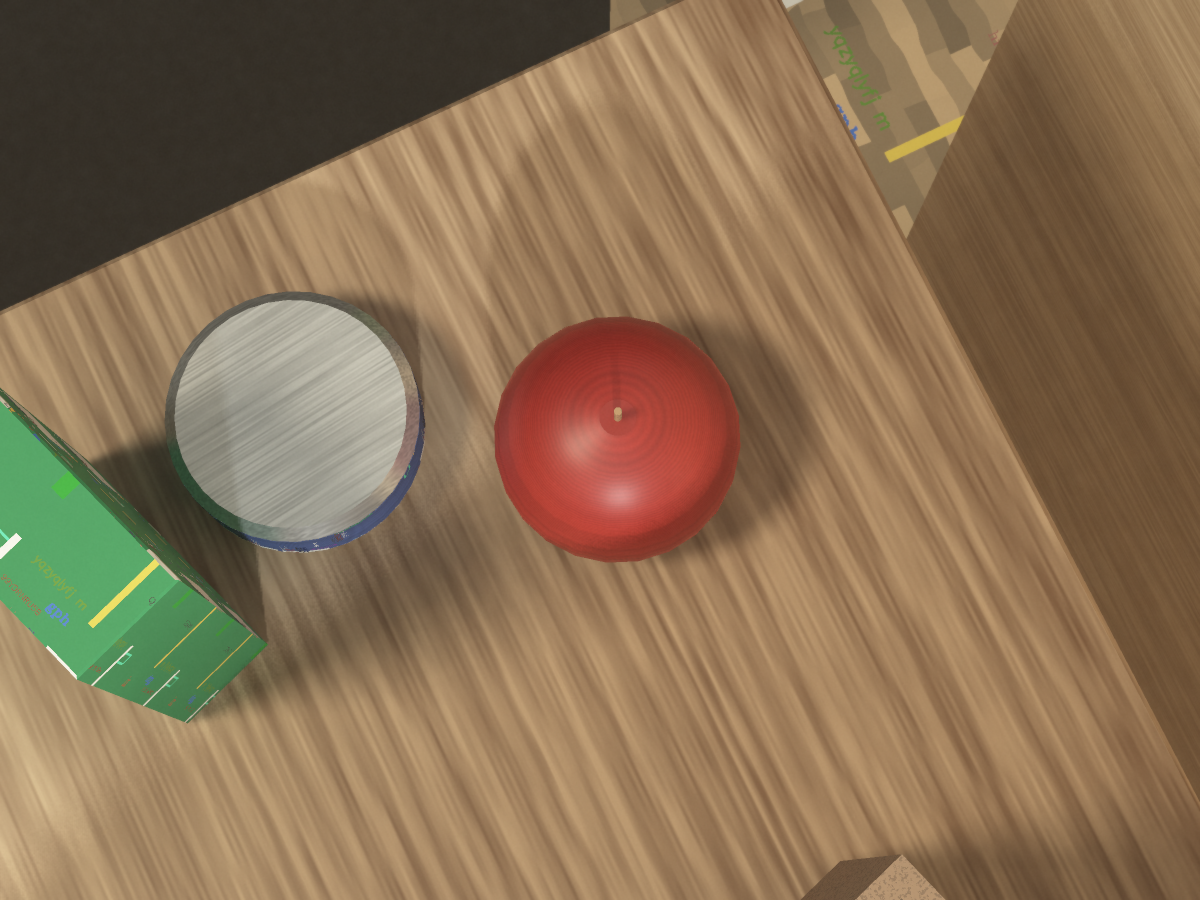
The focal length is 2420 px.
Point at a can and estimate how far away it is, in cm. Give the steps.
Pixel: (295, 421)
Edge pixels: (204, 328), (389, 514)
Span in the image = sqrt((389 - 204)^2 + (514 - 328)^2) = 262 px
True span ≈ 8.7 cm
Depth = focal length * true span / span in the image = 2420 * 8.7 / 262 = 80.4 cm
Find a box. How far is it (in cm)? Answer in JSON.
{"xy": [107, 580], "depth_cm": 65.0}
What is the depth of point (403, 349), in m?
0.843
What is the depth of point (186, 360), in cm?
80.7
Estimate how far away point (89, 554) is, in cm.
65.2
